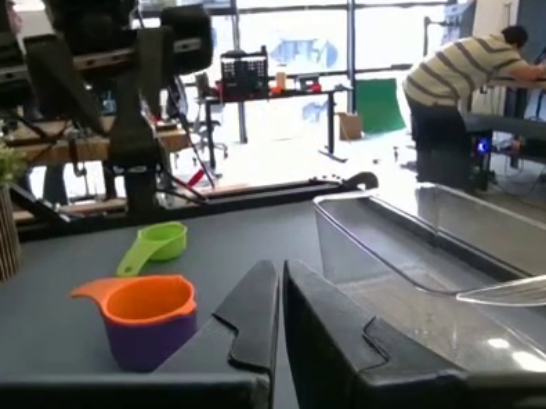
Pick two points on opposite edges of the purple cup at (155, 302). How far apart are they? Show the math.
Physical size ≈ 8.3 cm
Edges: (107, 334), (188, 281)
Apparent size = √((188 − 107)² + (334 − 281)²) = 97 px
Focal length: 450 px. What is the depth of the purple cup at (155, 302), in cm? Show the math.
Distance from the camera = focal length × physical size ÷ apparent size = 450 × 8.3 ÷ 97 = 38.5 cm
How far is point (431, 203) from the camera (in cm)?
50.8
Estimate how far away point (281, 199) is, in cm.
78.4
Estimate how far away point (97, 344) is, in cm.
42.4
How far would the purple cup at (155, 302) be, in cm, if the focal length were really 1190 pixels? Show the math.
Distance from the camera = focal length × physical size ÷ apparent size = 1190 × 8.3 ÷ 97 = 101.8 cm
